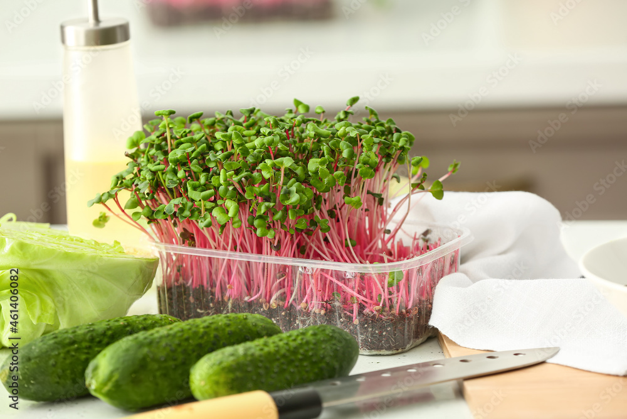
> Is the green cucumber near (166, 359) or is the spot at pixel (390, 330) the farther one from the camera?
the spot at pixel (390, 330)
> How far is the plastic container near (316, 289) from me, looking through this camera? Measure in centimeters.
approximately 54.0 centimeters
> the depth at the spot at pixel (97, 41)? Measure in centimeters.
approximately 62.5 centimeters
